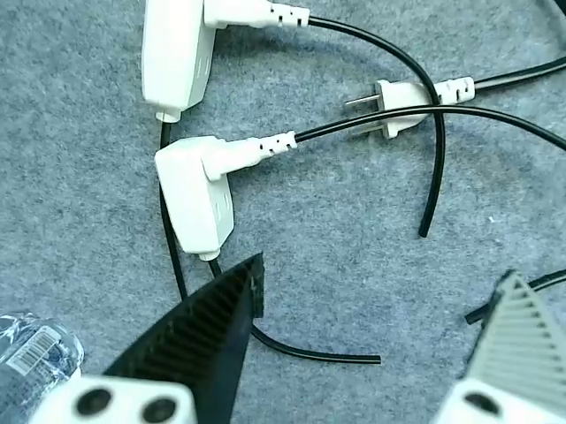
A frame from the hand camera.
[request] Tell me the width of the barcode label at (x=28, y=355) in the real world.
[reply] Just about 1.2 cm.
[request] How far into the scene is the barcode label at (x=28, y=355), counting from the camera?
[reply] Estimated at 20.9 cm.
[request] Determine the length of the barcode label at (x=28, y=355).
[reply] Best guess, 3.1 cm.
